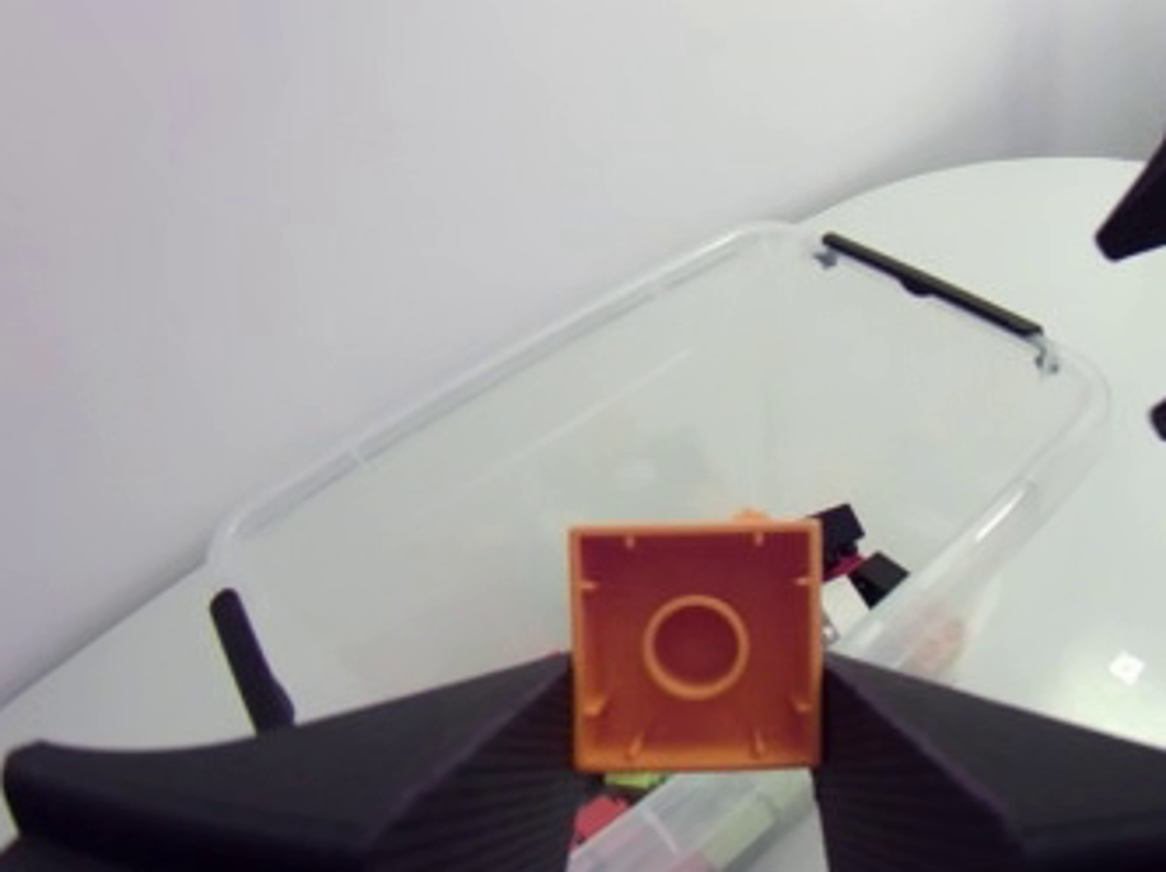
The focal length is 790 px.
**Question:** How wide is the orange brick, for grasping purposes?
**Answer:** Around 32 mm

**Question:** What is the depth value of the container?
**Answer:** Around 332 mm

